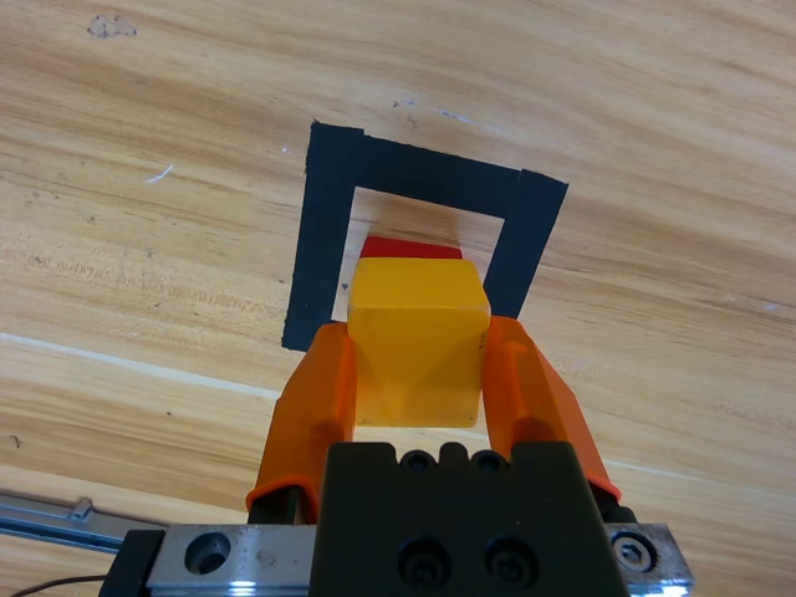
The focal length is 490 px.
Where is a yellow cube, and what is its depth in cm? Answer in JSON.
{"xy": [418, 311], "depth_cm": 13.1}
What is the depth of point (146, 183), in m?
0.20
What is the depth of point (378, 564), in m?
0.06
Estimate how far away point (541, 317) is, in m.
0.22
